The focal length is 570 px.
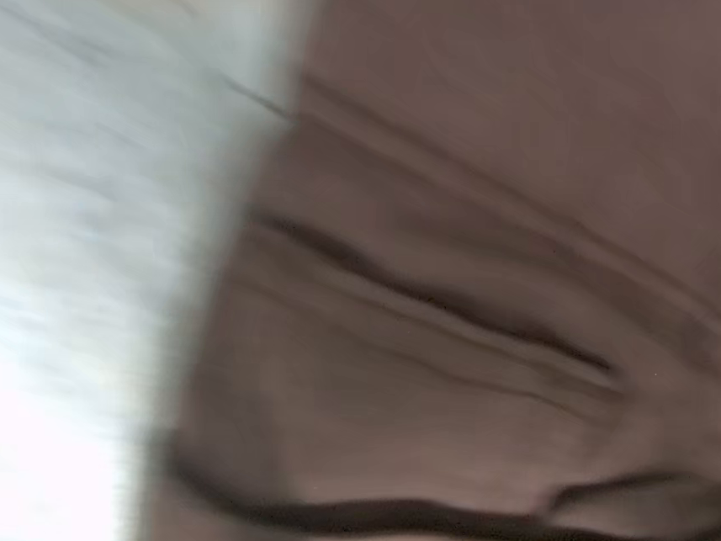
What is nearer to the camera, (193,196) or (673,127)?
(673,127)

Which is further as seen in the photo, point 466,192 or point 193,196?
point 193,196

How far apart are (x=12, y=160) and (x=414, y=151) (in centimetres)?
8.0

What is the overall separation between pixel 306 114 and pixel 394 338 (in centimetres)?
3.9

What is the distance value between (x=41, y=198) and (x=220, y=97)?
1.79 inches

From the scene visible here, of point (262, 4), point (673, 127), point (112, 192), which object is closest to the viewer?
point (673, 127)

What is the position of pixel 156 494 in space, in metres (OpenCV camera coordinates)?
(-0.046, 0.050, 0.145)

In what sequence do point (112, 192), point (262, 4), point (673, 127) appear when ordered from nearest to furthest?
point (673, 127) → point (262, 4) → point (112, 192)

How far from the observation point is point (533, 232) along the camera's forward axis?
90 mm

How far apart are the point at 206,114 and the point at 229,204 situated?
15mm

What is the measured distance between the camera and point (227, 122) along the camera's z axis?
0.108 m

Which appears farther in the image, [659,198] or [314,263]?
[314,263]

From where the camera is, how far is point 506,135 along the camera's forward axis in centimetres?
8.8

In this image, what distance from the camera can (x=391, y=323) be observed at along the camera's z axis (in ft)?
0.349

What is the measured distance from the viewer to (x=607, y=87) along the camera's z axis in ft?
0.262

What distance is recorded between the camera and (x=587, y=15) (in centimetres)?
7.9

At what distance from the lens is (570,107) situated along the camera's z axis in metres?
0.083

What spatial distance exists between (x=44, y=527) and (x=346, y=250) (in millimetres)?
118

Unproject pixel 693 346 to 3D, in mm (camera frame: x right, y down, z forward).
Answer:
(56, 12, 85)

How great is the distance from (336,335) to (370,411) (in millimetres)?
16

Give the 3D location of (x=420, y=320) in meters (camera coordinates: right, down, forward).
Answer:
(0.012, 0.009, 0.104)

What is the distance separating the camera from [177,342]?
0.128m

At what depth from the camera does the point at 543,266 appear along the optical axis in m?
0.091
